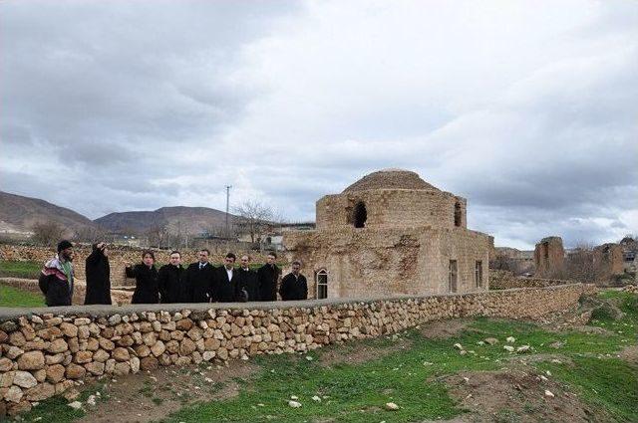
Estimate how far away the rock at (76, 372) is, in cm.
649.6
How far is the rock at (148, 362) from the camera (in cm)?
734.4
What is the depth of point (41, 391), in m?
6.098
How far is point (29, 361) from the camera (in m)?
6.109
